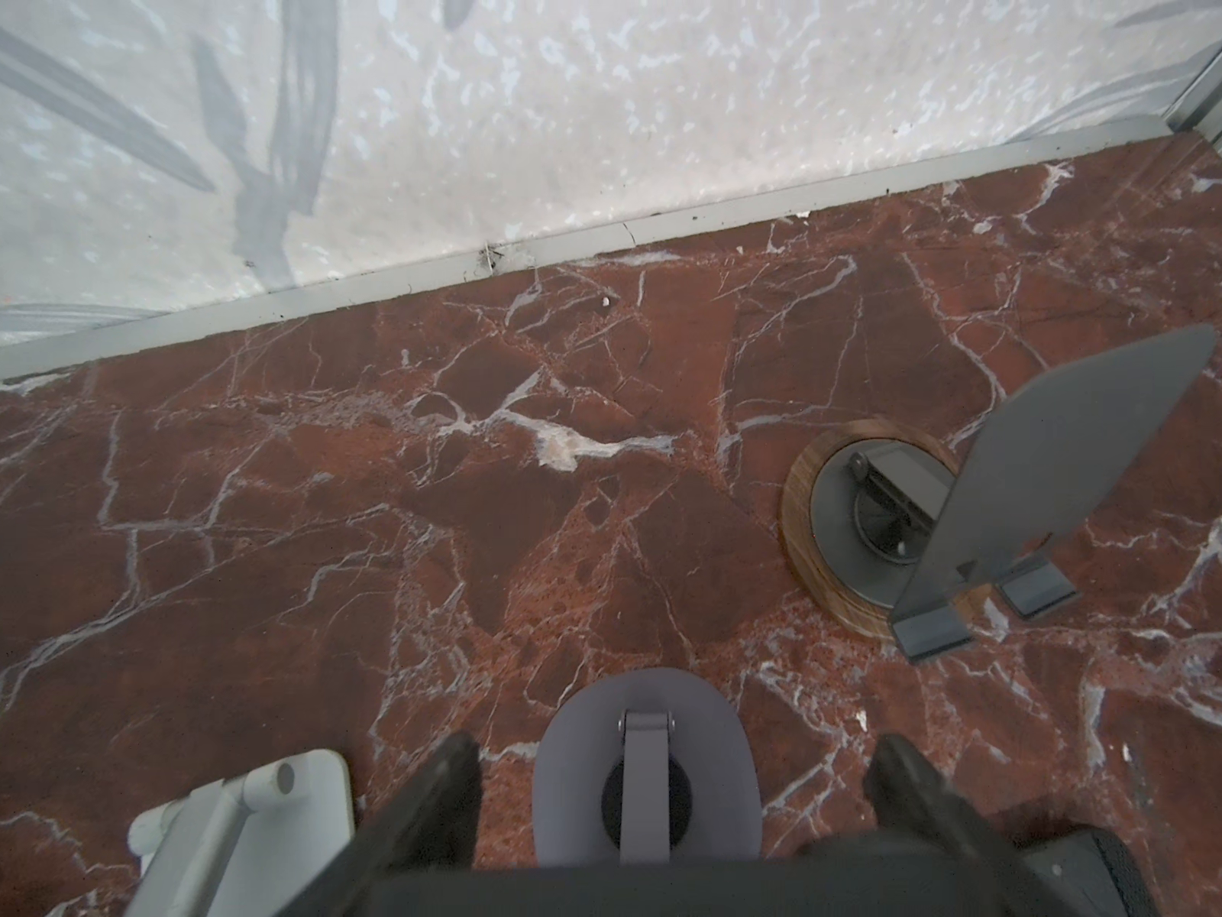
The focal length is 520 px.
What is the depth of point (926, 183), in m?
0.325
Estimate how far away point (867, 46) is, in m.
0.270
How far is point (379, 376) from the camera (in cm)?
25.3
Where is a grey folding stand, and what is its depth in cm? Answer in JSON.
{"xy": [644, 791], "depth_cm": 17.3}
